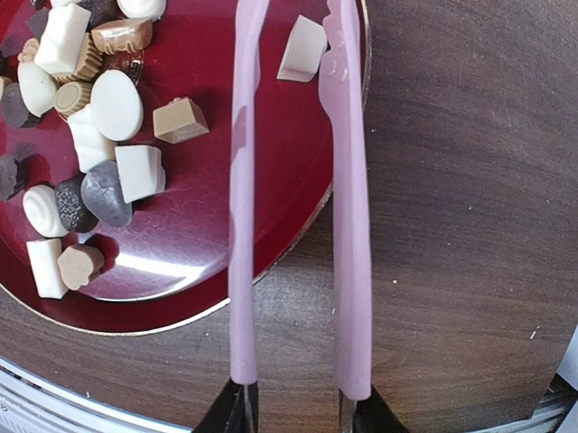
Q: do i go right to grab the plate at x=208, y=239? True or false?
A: false
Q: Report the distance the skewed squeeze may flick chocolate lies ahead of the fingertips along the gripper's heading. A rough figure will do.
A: 75 millimeters
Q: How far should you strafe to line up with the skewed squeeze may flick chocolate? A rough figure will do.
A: 2 millimeters to the right
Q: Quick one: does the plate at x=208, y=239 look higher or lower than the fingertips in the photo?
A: higher
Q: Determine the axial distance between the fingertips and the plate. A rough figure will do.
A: 76 millimeters
